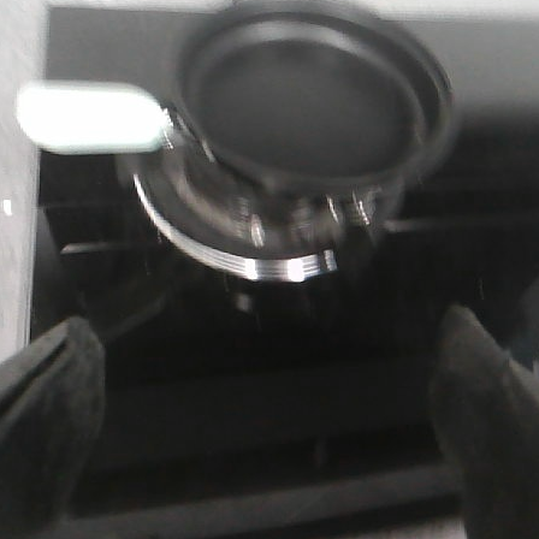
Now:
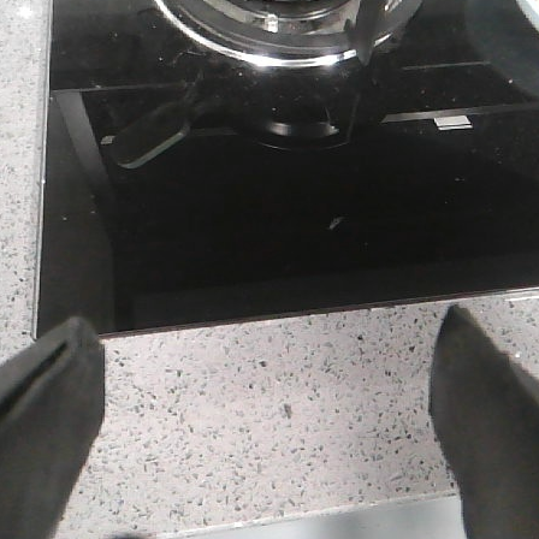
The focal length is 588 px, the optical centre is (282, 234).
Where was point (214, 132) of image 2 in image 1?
[200, 352]
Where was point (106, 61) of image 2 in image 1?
[91, 270]
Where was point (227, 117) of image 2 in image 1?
[213, 333]
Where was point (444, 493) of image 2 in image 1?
out of view
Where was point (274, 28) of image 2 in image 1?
[260, 239]
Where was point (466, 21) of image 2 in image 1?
[438, 223]
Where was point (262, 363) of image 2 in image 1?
out of view
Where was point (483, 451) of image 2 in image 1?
on the gripper
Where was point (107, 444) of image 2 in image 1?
out of view
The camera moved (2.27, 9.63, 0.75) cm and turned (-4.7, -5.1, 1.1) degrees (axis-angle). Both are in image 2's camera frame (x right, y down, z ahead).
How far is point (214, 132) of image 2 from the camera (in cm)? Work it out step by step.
In image 1: (200, 352)
Lens distortion: small
With the camera's turn undone = (200, 352) rotated by (4.7, 5.1, -1.1) degrees = (255, 303)
Shift in y = 303 - 132 = 171 px
Pixels from centre = 303 - 234 = 69 px
Depth = (focal length * move down - pixels from centre * move ahead) / shift = (588 * 9.63 - 69 * 0.75) / 171 = (5662.44 - 51.75) / 171 = 5610.69 / 171 = 32.8 cm
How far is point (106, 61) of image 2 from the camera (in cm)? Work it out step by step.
In image 1: (91, 270)
Lens distortion: small
With the camera's turn undone = (91, 270) rotated by (4.7, 5.1, -1.1) degrees = (148, 224)
Shift in y = 224 - 61 = 163 px
Pixels from centre = 224 - 234 = -10 px
Depth = (focal length * move down - pixels from centre * move ahead) / shift = (588 * 9.63 - (-10) * 0.75) / 163 = (5662.44 - (-7.5)) / 163 = 5669.94 / 163 = 34.8 cm
